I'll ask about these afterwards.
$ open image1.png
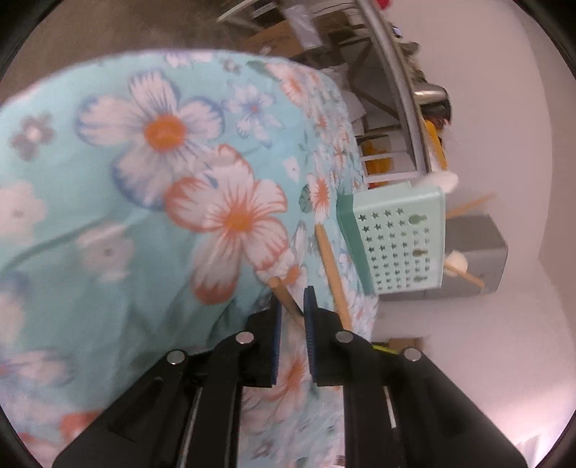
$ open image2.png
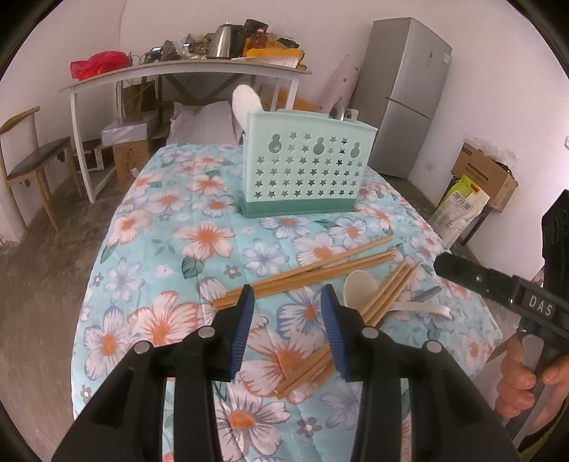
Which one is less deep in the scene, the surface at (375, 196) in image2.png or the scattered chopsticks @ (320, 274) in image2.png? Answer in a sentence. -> Between the scattered chopsticks @ (320, 274) in image2.png and the surface at (375, 196) in image2.png, the nearer to the camera turns out to be the scattered chopsticks @ (320, 274) in image2.png.
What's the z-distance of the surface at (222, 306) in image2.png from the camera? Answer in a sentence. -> The camera sees the surface at (222, 306) in image2.png at a depth of 17.5 cm.
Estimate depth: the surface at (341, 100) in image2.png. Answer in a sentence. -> The surface at (341, 100) in image2.png lies at roughly 173.9 cm from the camera.
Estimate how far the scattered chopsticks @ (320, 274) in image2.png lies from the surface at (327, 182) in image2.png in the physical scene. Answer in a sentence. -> The segment joining the surface at (327, 182) in image2.png and the scattered chopsticks @ (320, 274) in image2.png has a length of 14.0 cm.
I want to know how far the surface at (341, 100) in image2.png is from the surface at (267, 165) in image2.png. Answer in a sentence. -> The vector from the surface at (341, 100) in image2.png to the surface at (267, 165) in image2.png has a length of 201.5 cm.
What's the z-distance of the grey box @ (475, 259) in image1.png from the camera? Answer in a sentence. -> The z-distance from the camera to the grey box @ (475, 259) in image1.png is 143.5 cm.
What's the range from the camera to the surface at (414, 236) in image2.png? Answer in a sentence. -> The surface at (414, 236) in image2.png has a depth from the camera of 33.4 cm.
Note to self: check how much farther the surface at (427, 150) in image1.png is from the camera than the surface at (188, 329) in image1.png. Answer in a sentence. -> The range offset of the surface at (427, 150) in image1.png beyond the surface at (188, 329) in image1.png is 62.3 cm.
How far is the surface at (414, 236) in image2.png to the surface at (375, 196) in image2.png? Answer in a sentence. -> Between the surface at (414, 236) in image2.png and the surface at (375, 196) in image2.png, the distance is 10.9 cm.
